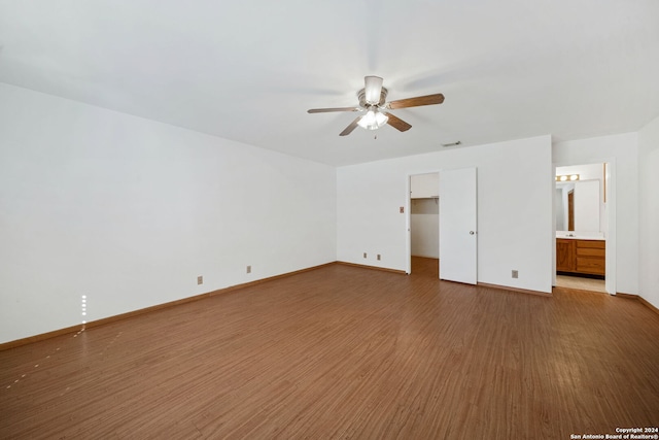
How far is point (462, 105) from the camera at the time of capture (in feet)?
8.59

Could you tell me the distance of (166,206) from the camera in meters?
3.26

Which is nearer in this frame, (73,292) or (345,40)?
(345,40)

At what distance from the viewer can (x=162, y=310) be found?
316 centimetres

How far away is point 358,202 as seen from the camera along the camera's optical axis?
5.76 m

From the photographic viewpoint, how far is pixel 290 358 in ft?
6.98

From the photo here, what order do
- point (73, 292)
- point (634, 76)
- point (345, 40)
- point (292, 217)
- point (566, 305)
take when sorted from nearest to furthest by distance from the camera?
point (345, 40) → point (634, 76) → point (73, 292) → point (566, 305) → point (292, 217)

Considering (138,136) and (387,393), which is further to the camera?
(138,136)

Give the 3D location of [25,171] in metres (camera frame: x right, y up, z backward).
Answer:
(-3.05, 0.48, -2.35)

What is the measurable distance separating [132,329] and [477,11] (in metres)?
4.18

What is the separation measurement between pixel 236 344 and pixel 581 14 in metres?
3.63

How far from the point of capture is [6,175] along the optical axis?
2.27 m

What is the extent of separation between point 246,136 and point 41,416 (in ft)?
11.4

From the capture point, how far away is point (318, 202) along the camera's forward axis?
5641mm

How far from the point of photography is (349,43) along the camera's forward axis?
1.69 metres

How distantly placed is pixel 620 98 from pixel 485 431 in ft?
11.4

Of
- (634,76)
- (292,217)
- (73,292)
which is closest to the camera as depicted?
(634,76)

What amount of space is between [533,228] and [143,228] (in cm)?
568

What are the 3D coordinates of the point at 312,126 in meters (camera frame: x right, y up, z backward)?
(-0.23, 1.29, -3.24)

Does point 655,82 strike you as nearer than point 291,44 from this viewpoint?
No

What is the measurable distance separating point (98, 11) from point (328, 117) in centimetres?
204

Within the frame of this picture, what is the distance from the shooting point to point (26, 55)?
73.0 inches

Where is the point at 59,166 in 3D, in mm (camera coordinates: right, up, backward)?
(-2900, 575, -2523)
